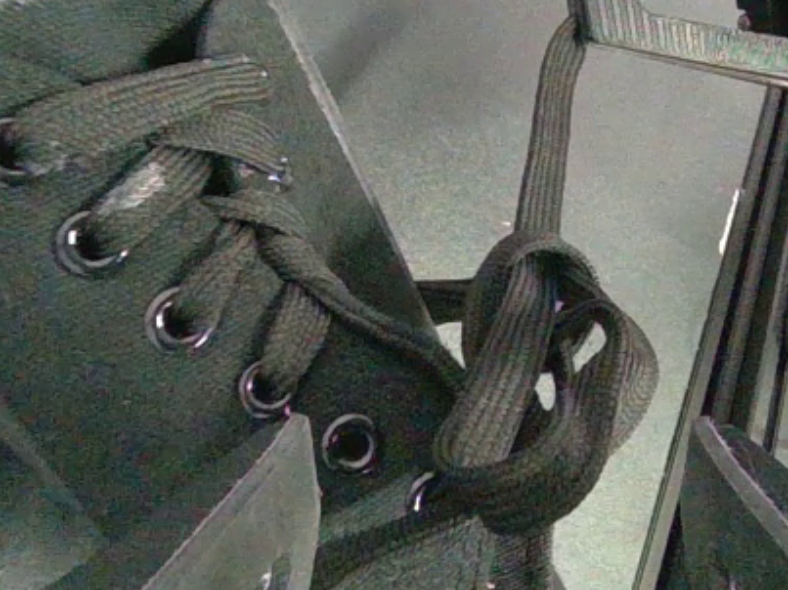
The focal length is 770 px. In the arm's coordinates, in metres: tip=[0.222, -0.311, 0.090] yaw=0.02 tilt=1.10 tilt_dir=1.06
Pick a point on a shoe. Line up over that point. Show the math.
Shoe: at (133, 256)
Going straight down, the gripper lands at: (343, 484)
Error right in the image ≈ -0.035 m
Error up in the image ≈ 0.030 m
Image right, in the arm's axes = (cos(yaw), sin(yaw)) = (cos(0.02), sin(0.02)) = (1.000, 0.020)
Image up, in the arm's axes = (-sin(yaw), cos(yaw)) = (-0.020, 1.000)
Move = error right × image right + error up × image up = -0.035 × (1.000, 0.020) + 0.030 × (-0.020, 1.000) = (-0.036, 0.029) m
New position = tip + move = (0.222, -0.311) + (-0.036, 0.029) = (0.186, -0.282) m
Distance to move = √((-0.036)² + 0.029²) = 0.046 m
Lined up before the move (within 0.02 m)? 0.046 ≥ 0.02, so no
